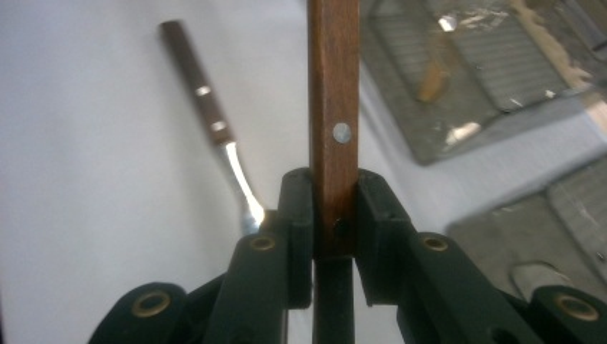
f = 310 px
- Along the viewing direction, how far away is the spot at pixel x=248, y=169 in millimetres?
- ~197 mm.
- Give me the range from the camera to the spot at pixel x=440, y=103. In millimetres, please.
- ~201 mm.
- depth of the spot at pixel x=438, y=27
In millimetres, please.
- ~187 mm.
